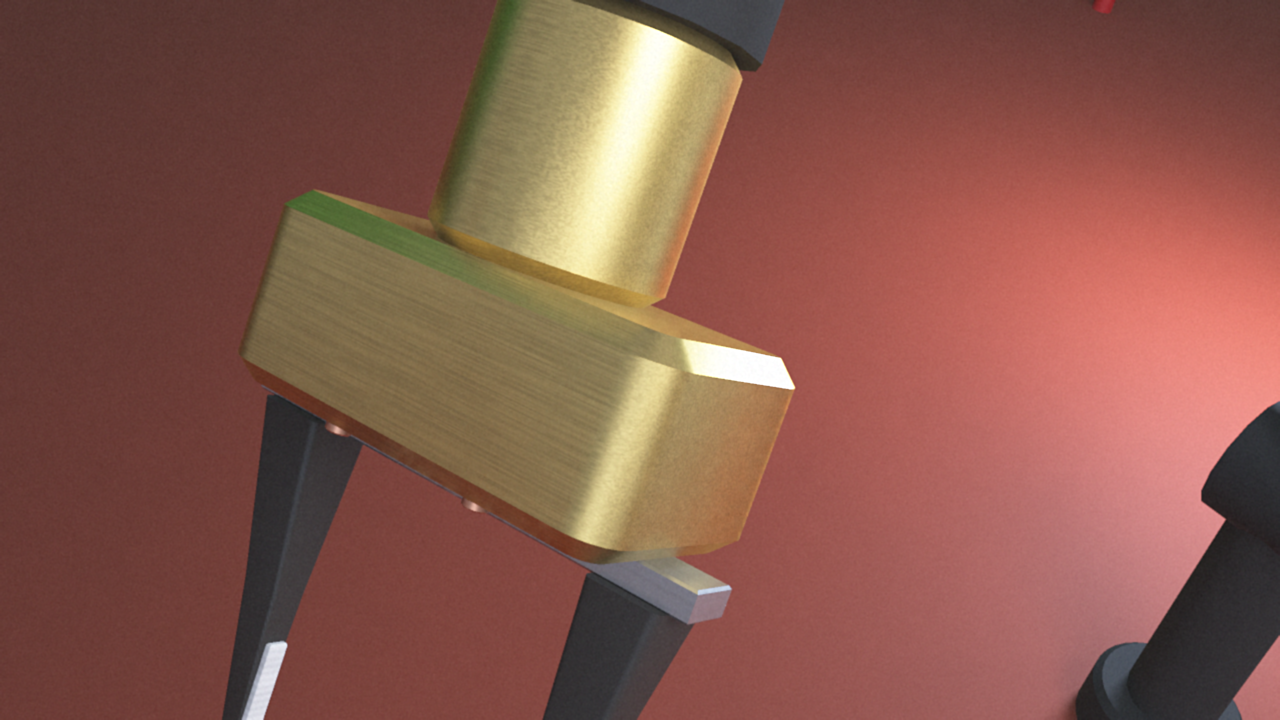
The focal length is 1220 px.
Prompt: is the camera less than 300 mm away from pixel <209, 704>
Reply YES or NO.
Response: NO

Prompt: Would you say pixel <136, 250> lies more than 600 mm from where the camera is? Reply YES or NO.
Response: YES

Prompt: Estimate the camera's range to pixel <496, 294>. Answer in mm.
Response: 193

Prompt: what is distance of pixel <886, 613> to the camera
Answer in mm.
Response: 756

